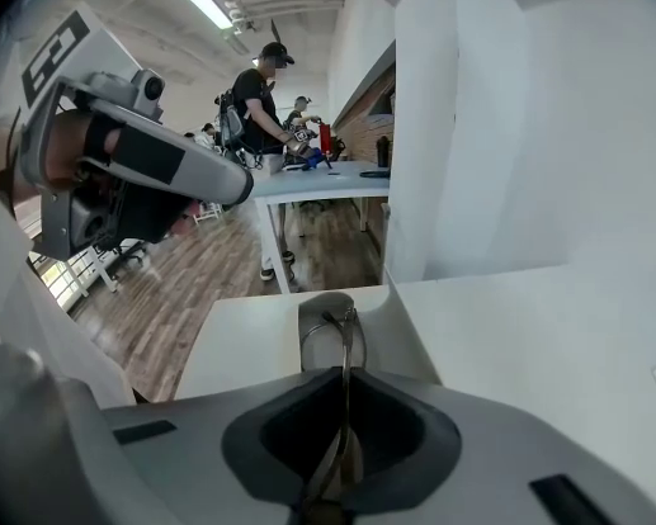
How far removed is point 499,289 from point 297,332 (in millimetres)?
246

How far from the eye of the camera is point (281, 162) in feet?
4.417

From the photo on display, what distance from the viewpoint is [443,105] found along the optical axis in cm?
31.0

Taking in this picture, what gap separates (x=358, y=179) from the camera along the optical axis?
34.86 inches

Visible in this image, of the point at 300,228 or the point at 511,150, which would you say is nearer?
the point at 511,150

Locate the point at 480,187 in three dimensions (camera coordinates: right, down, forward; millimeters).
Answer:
(356, -187, 358)

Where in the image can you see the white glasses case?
(405,335)

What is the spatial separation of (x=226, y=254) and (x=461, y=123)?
2.195 metres

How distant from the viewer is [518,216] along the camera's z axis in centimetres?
32.5

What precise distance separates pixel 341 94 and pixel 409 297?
2872 millimetres

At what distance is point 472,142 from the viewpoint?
30.7cm

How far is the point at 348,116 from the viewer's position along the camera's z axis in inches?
92.18

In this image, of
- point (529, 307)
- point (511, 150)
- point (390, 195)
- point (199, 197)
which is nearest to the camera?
point (199, 197)

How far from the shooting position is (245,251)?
6.526ft

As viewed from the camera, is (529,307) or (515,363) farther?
(529,307)

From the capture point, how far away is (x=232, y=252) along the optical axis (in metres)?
2.007

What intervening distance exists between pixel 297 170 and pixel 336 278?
0.844 meters

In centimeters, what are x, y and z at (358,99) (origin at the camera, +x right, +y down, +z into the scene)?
(27.3, -173.6, 168.2)
